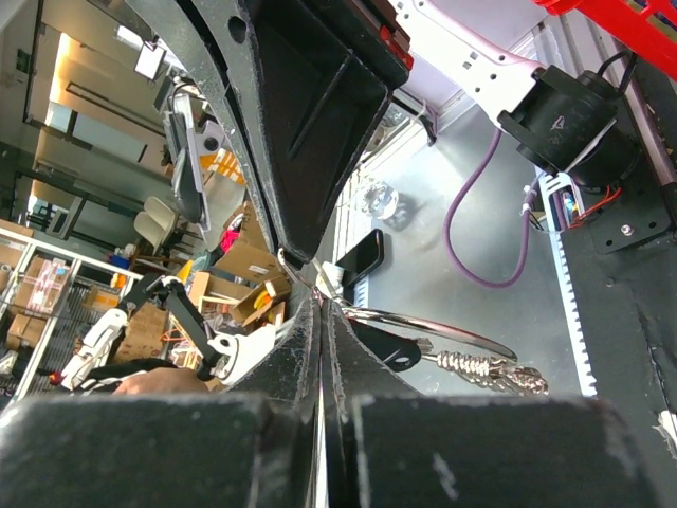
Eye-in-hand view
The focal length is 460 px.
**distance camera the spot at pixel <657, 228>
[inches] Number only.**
16.6

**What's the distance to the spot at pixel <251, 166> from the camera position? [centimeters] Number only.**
16.2

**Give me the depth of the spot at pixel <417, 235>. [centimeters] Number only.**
74.1

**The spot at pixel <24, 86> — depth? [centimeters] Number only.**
432.3

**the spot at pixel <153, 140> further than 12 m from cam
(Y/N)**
N

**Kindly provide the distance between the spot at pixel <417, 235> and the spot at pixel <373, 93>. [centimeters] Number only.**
56.8

